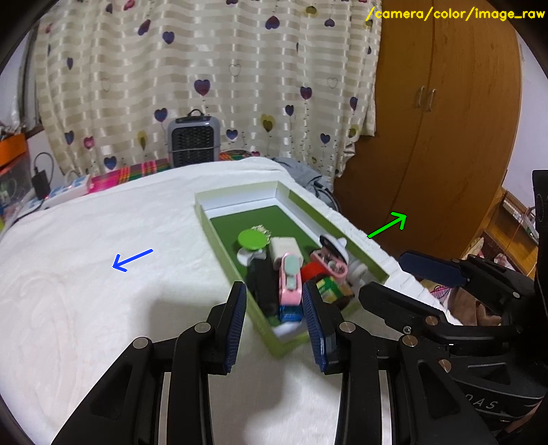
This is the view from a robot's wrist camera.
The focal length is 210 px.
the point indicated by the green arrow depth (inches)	31.9
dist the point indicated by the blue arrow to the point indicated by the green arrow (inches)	39.2
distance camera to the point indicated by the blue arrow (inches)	8.3
